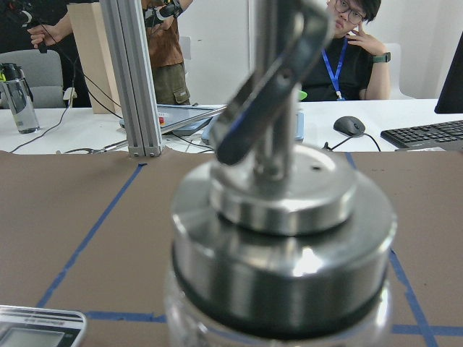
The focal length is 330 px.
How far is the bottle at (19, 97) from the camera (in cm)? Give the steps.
Actual size ≈ 23.2 cm
Edges: (7, 63), (31, 131)
Apparent size = √((31 - 7)² + (131 - 63)²) = 72 px
Depth = focal length × actual size / apparent size = 330 × 23.2 / 72 = 106.3 cm
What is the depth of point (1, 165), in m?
0.692
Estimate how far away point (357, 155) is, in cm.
64.5
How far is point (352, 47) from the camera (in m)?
1.445
